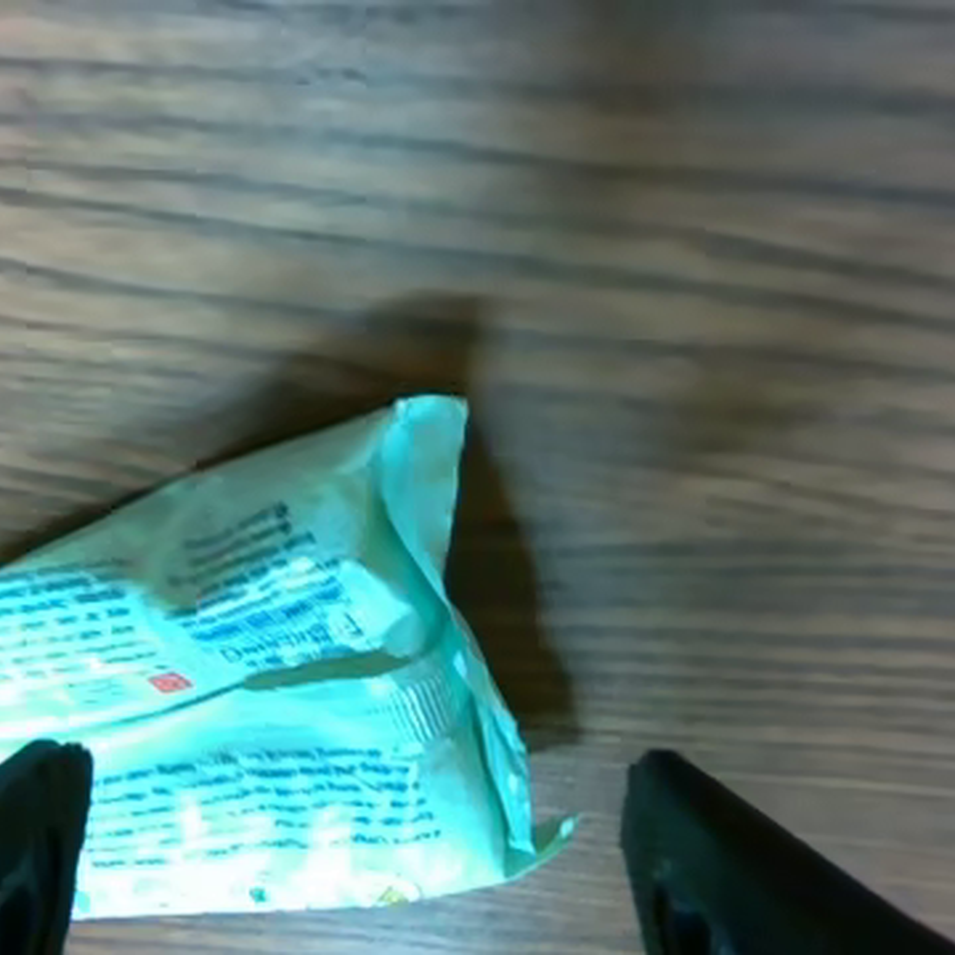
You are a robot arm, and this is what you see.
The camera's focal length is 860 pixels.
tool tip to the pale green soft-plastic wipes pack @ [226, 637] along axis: 2.5cm.
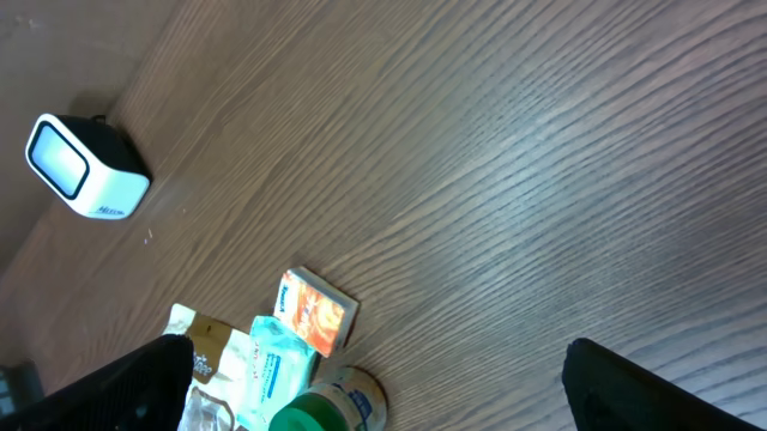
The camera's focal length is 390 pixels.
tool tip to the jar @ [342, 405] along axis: 14.5cm.
